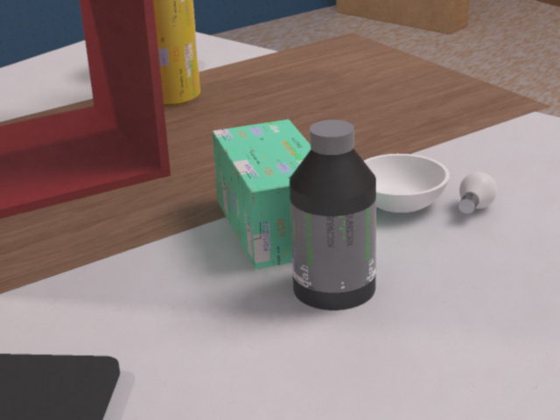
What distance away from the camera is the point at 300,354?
0.644 meters

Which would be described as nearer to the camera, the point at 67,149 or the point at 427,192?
the point at 427,192

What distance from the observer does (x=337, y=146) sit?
64.8 centimetres

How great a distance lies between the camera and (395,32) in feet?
13.259

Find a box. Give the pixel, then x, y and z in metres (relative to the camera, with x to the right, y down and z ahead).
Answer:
(259,185), at (-0.015, -0.018, 0.719)

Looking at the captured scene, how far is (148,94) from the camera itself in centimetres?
86.8

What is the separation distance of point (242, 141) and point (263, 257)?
0.356 feet

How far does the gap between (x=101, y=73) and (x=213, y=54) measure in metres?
0.247

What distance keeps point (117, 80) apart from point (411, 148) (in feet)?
0.953

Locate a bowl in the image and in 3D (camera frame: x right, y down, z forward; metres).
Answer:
(407, 180), at (0.111, -0.026, 0.851)

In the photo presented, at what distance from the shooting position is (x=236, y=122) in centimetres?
100.4

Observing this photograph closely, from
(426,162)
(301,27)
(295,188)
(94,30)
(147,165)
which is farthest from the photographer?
(301,27)

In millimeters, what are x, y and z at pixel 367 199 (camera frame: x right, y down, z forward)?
(60, -7, 660)

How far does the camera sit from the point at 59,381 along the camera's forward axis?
60.9 centimetres

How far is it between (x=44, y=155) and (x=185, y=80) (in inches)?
7.33

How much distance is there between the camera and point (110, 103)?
98.1 centimetres

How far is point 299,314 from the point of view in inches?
27.03

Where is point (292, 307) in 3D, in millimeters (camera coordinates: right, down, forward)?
(9, 70, 695)

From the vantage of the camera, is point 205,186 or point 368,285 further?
point 205,186
